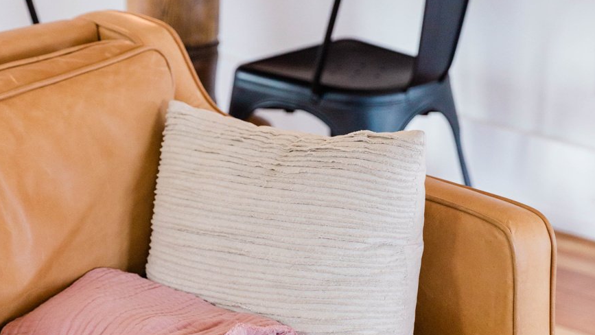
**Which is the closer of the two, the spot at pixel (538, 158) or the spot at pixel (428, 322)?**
The spot at pixel (428, 322).

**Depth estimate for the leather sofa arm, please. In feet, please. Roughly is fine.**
10 ft.

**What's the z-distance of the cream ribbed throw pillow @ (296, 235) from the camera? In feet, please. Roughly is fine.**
10 ft.

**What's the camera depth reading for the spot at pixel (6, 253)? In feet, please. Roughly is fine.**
10 ft.

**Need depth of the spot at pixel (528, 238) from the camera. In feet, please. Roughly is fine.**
10 ft.

